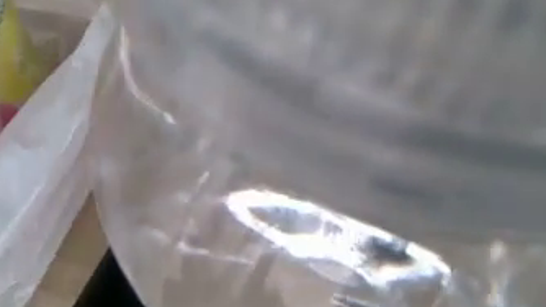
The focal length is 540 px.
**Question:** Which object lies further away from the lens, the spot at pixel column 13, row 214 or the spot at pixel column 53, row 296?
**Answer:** The spot at pixel column 53, row 296.

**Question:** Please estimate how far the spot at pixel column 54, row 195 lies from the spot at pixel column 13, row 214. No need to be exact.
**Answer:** 3 centimetres.

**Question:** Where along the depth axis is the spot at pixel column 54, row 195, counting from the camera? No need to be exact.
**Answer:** 33 centimetres.

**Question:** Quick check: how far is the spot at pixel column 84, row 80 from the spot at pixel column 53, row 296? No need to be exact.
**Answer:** 14 centimetres.

